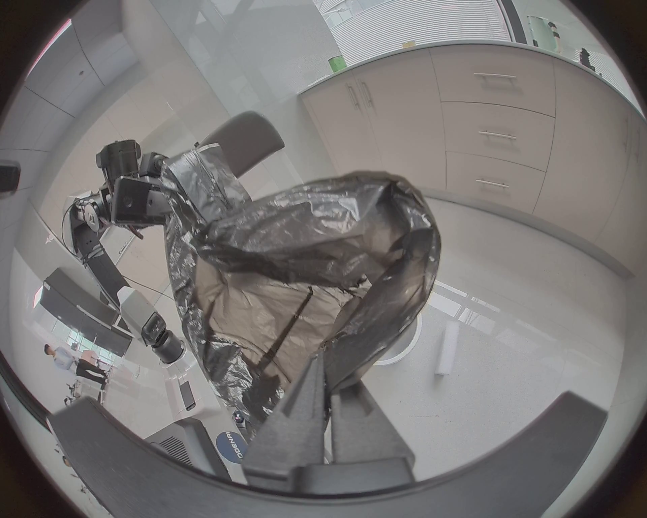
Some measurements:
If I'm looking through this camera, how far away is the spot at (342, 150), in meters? 1.041
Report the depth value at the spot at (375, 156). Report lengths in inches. 36.0
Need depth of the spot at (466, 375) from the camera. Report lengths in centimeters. 40.5
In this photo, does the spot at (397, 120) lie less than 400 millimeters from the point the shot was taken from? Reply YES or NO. NO
